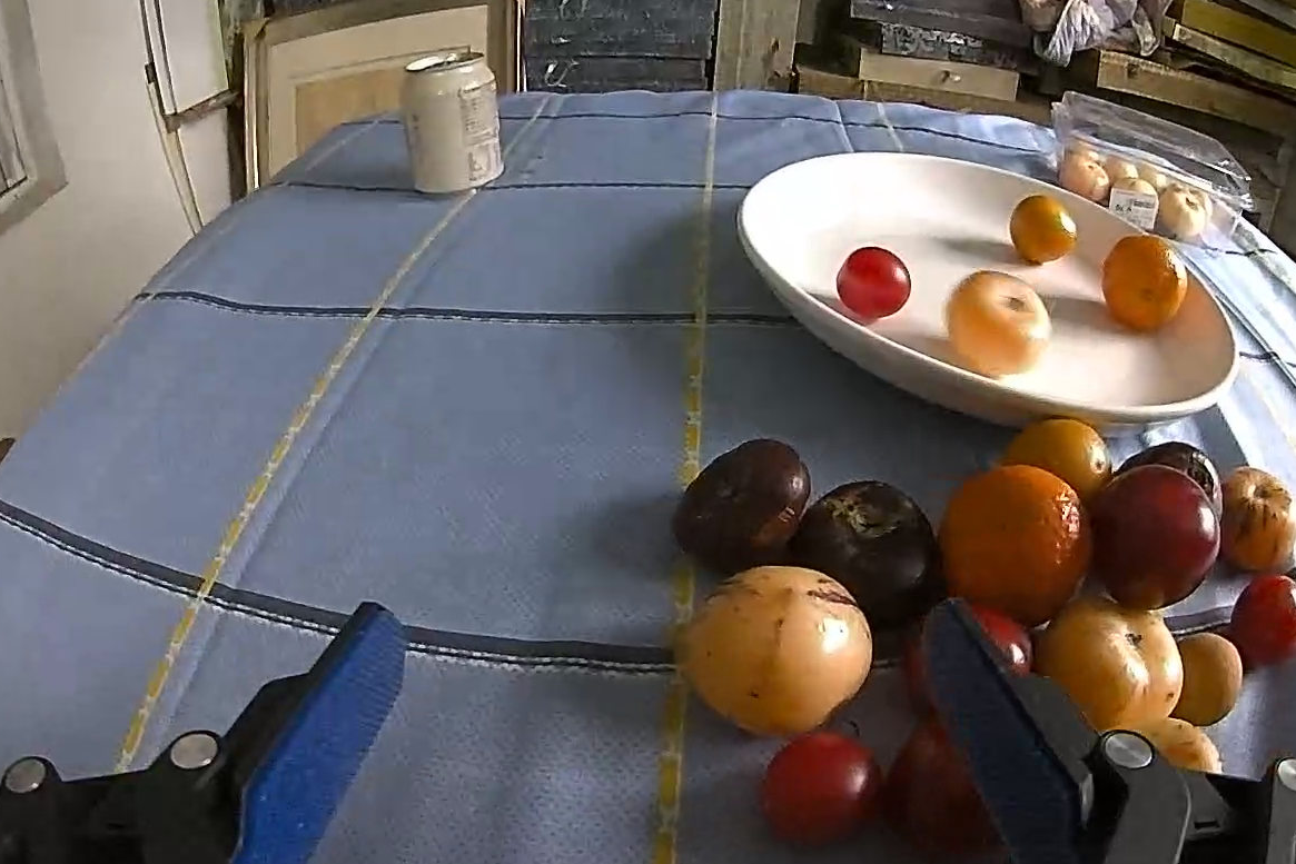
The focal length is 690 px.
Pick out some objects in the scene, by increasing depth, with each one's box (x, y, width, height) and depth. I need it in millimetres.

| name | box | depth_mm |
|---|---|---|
| red cherry tomato | [760, 731, 123, 115] | 129 |
| yellow onion | [677, 566, 195, 170] | 145 |
| red cherry tomato | [903, 606, 128, 110] | 150 |
| dark brown chestnut | [1115, 440, 108, 80] | 171 |
| dark brown chestnut | [790, 480, 156, 152] | 185 |
| dark brown chestnut | [672, 438, 139, 136] | 186 |
| red cherry tomato | [835, 246, 76, 75] | 272 |
| white oval plate | [740, 152, 497, 276] | 378 |
| white beverage can | [402, 50, 101, 143] | 390 |
| clear plastic container | [1052, 91, 202, 151] | 428 |

